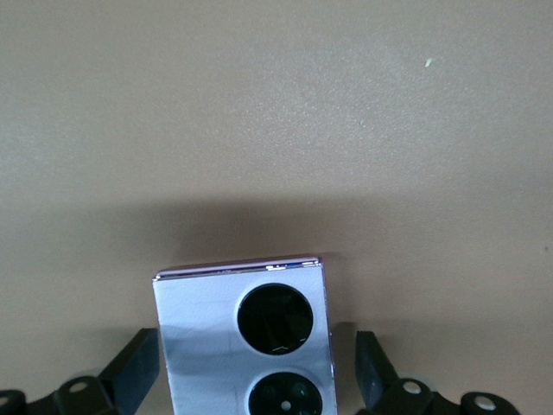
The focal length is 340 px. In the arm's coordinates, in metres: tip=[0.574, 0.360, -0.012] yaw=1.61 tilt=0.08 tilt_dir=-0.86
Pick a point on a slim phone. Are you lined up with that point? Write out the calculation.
Slim phone: pixel (244, 330)
Where the gripper would land: (258, 337)
Error right in the image ≈ -0.002 m
Error up in the image ≈ 0.015 m
Image right, in the arm's axes = (cos(yaw), sin(yaw)) = (cos(1.61), sin(1.61)) = (-0.039, 0.999)
Image up, in the arm's axes = (-sin(yaw), cos(yaw)) = (-0.999, -0.039)
Move = error right * image right + error up * image up = -0.002 * (-0.039, 0.999) + 0.015 * (-0.999, -0.039) = (-0.015, -0.003) m
Goal = tip + move = (0.574, 0.360) + (-0.015, -0.003) = (0.559, 0.357) m
Distance to move = sqrt((-0.015)^2 + (-0.003)^2) = 0.015 m
Lined up (within 0.02 m)? 0.015 < 0.02, so yes
